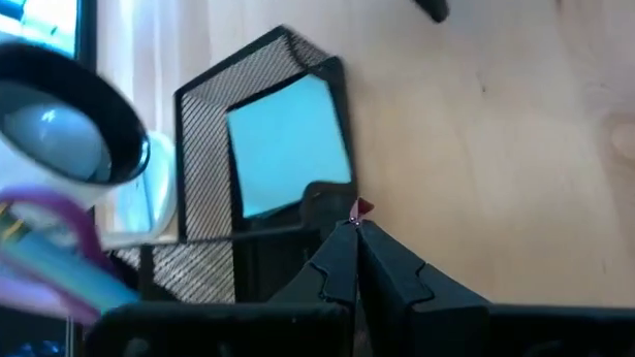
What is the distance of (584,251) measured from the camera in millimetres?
133

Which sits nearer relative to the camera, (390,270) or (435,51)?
(390,270)

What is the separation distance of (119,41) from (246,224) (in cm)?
33.6

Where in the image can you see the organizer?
(259, 66)

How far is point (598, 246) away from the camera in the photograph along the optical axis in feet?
0.428

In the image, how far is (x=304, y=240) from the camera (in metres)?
0.206

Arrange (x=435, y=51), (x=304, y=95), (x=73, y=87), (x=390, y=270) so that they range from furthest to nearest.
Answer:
(x=73, y=87) → (x=304, y=95) → (x=435, y=51) → (x=390, y=270)

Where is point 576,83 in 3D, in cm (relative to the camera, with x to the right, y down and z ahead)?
(11.1, -4.1, 14.2)

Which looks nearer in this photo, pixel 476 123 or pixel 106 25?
pixel 476 123

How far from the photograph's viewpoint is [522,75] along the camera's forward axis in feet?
0.505

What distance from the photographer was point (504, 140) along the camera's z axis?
6.10 inches

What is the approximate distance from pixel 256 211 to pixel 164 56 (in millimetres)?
227

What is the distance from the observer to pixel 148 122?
35.0 cm

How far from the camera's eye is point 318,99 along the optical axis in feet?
0.688

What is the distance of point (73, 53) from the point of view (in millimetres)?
449

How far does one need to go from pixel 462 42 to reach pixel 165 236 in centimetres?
27.4

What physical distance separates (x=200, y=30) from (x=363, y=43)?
0.603 feet

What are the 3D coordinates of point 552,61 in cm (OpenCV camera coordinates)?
(10.5, -5.2, 14.8)
